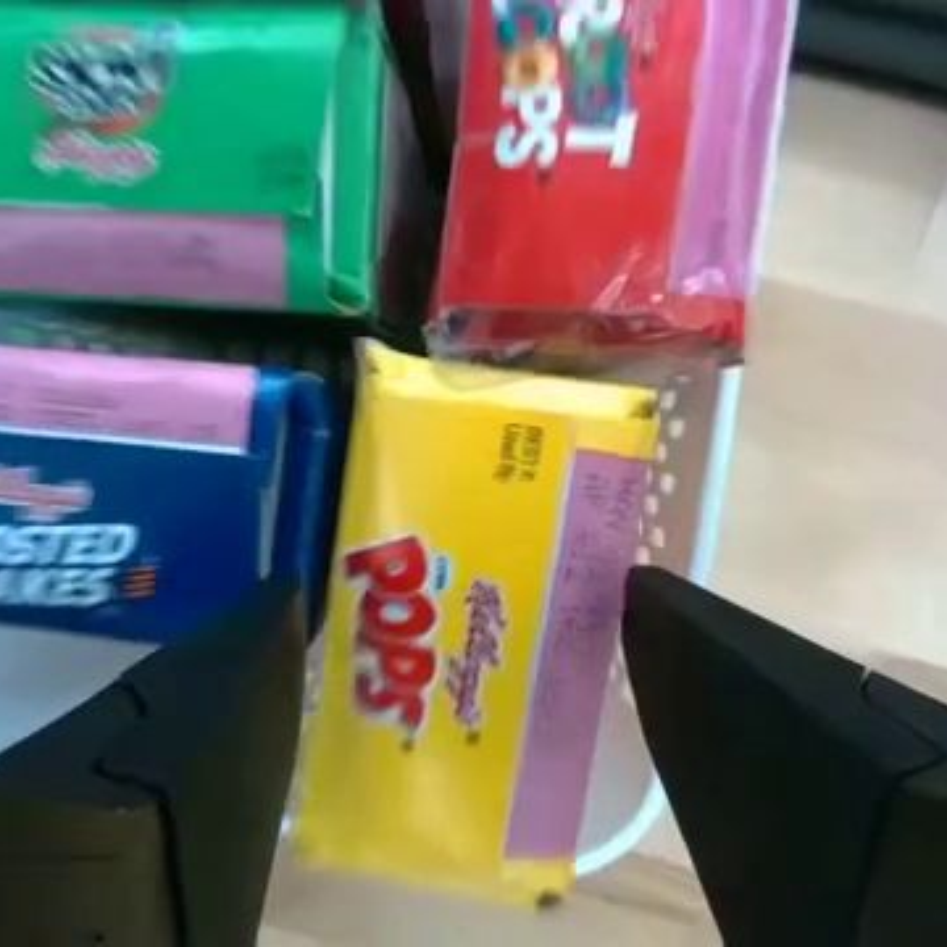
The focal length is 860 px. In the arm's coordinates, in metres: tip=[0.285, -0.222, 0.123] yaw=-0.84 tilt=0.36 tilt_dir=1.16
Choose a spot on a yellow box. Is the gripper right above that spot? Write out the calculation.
Yellow box: pixel (456, 606)
Going straight down, the gripper lands at: (486, 618)
Offset right in the image: about -0.004 m
Offset up in the image: about 0.002 m
Image right, in the arm's axes = (cos(yaw), sin(yaw)) = (cos(-0.84), sin(-0.84)) = (0.667, -0.745)
Image up, in the arm's axes = (-sin(yaw), cos(yaw)) = (0.745, 0.667)
Move = offset right * image right + offset up * image up = -0.004 * (0.667, -0.745) + 0.002 * (0.745, 0.667) = (-0.001, 0.004) m
Target = tip + move = (0.285, -0.222) + (-0.001, 0.004) = (0.284, -0.218) m
Length of the move = sqrt((-0.001)^2 + 0.004^2) = 0.004 m
Lined up (within 0.02 m)? 0.004 < 0.02, so yes
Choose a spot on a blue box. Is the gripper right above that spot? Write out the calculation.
Blue box: pixel (53, 487)
Going straight down, the gripper lands at: (486, 618)
Offset right in the image: about -0.057 m
Offset up in the image: about 0.016 m
Image right, in the arm's axes = (cos(yaw), sin(yaw)) = (cos(-0.84), sin(-0.84)) = (0.667, -0.745)
Image up, in the arm's axes = (-sin(yaw), cos(yaw)) = (0.745, 0.667)
Move = offset right * image right + offset up * image up = -0.057 * (0.667, -0.745) + 0.016 * (0.745, 0.667) = (-0.026, 0.053) m
Target = tip + move = (0.285, -0.222) + (-0.026, 0.053) = (0.259, -0.169) m
Length of the move = sqrt((-0.026)^2 + 0.053^2) = 0.059 m
Lined up (within 0.02 m)? 0.059 >= 0.02, so no
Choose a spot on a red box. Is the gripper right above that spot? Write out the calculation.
Red box: pixel (580, 159)
Going straight down, the gripper lands at: (486, 618)
Offset right in the image: about 0.012 m
Offset up in the image: about 0.059 m
Image right, in the arm's axes = (cos(yaw), sin(yaw)) = (cos(-0.84), sin(-0.84)) = (0.667, -0.745)
Image up, in the arm's axes = (-sin(yaw), cos(yaw)) = (0.745, 0.667)
Move = offset right * image right + offset up * image up = 0.012 * (0.667, -0.745) + 0.059 * (0.745, 0.667) = (0.052, 0.030) m
Target = tip + move = (0.285, -0.222) + (0.052, 0.030) = (0.337, -0.192) m
Length of the move = sqrt(0.052^2 + 0.030^2) = 0.060 m
Lined up (within 0.02 m)? 0.060 >= 0.02, so no
